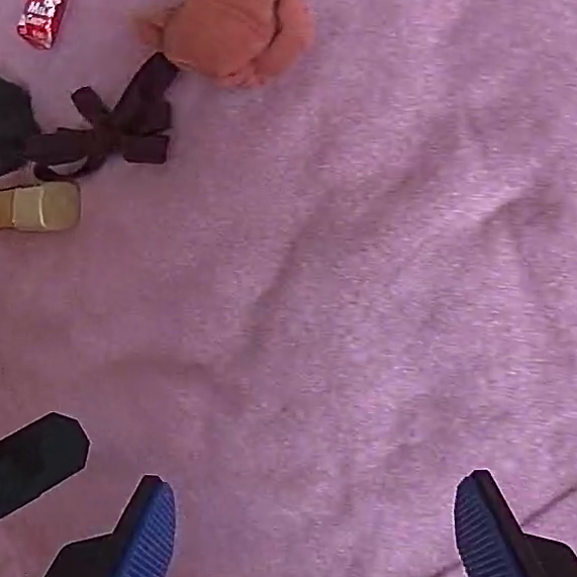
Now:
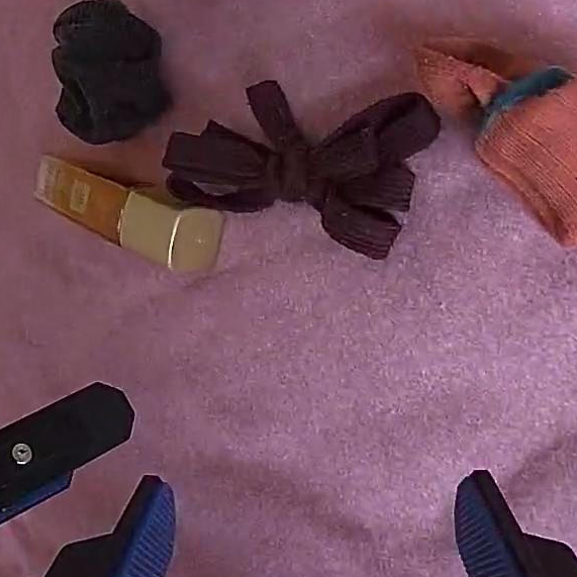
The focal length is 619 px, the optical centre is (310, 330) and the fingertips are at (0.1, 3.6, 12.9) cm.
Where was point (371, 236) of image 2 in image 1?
[153, 151]
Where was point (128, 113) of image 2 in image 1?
[13, 145]
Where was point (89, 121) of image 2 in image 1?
out of view
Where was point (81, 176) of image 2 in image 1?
out of view
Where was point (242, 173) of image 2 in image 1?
[78, 150]
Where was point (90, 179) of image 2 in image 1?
out of view
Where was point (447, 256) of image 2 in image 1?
[197, 143]
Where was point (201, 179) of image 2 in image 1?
[55, 163]
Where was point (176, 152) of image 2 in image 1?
[34, 148]
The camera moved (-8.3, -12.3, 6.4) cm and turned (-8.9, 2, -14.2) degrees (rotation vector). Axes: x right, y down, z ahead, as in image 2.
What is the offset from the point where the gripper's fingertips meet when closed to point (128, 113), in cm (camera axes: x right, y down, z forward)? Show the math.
In image 1: (13, 145)
Lens distortion: too large to triangulate
Depth ≈ 27.0 cm
Right of the camera ≈ -8.6 cm
Down from the camera ≈ -10.2 cm
Offset = (right, down, depth) − fingertips = (-8.6, -10.2, 27.0) − (0.1, 3.6, 12.9) = (-8.7, -13.8, 14.1) cm
Between the fingers? no
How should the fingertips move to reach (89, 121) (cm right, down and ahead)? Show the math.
In image 1: out of view, so can't triangulate
Depth ≈ 27.2 cm
Right of the camera ≈ -10.6 cm
Down from the camera ≈ -10.1 cm
Offset = (right, down, depth) − fingertips = (-10.6, -10.1, 27.2) − (0.1, 3.6, 12.9) = (-10.7, -13.7, 14.3) cm
Between the fingers? no
